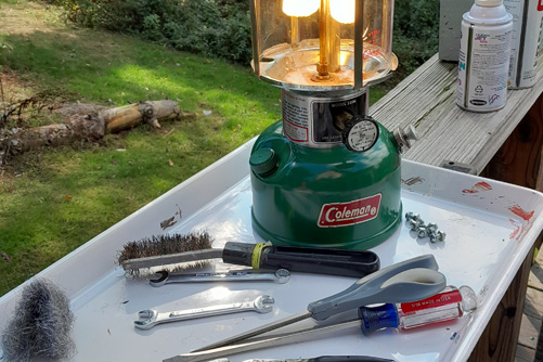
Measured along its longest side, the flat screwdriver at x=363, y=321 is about 24.9 cm.
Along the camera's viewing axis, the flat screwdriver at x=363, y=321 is 84.3 cm out.
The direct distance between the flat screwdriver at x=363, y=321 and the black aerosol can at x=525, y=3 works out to 50.4 cm.
